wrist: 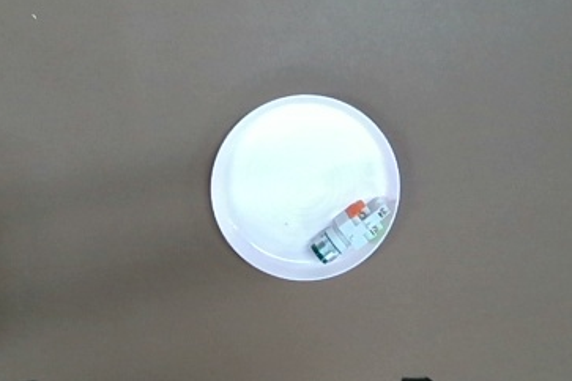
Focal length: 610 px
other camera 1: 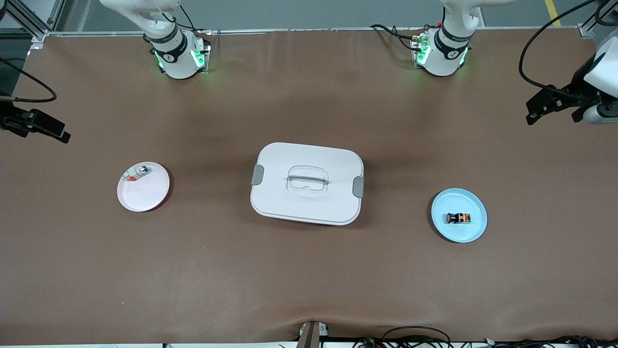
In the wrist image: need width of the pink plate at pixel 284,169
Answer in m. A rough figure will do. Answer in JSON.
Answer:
{"result_m": 0.19}
